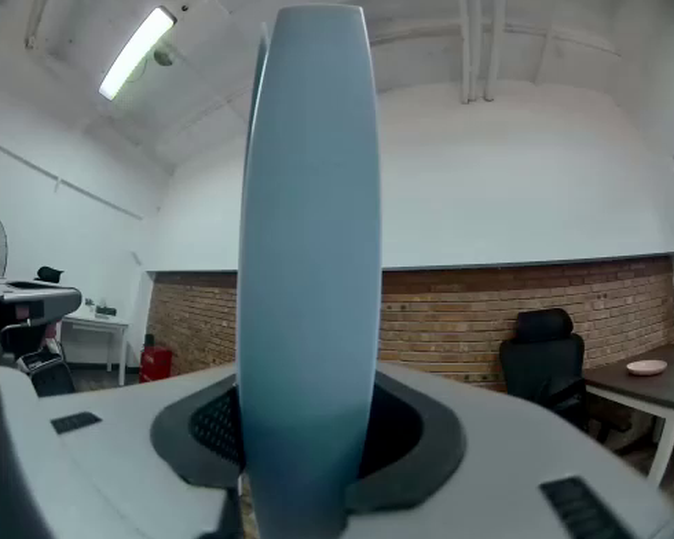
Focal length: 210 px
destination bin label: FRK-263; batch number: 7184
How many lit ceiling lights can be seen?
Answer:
There is one lit ceiling light in view.
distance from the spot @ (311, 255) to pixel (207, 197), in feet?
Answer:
8.3
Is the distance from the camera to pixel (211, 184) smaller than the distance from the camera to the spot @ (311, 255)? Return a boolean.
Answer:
false
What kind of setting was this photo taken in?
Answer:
It was taken indoors, in a room like an office or workshop.
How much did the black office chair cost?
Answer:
The photo doesn't show what the chair cost, so I can't tell.
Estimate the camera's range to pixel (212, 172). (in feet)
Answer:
6.8
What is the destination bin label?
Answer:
FRK-263
